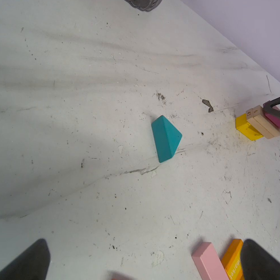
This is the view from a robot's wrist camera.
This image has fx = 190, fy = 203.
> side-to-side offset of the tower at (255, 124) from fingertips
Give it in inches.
right 9.0 in
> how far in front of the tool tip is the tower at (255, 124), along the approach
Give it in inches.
11.9 in
